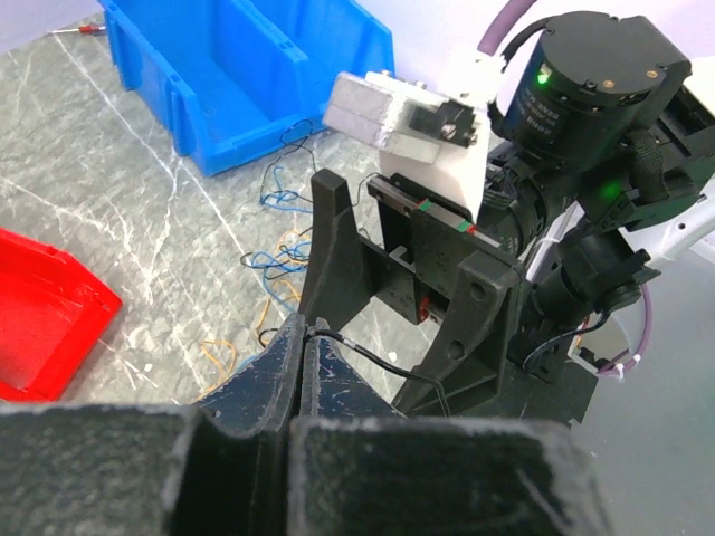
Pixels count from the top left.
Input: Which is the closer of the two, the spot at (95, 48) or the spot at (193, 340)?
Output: spot at (193, 340)
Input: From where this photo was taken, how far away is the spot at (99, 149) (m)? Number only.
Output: 0.559
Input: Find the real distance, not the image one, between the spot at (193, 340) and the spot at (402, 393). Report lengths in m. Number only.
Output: 0.294
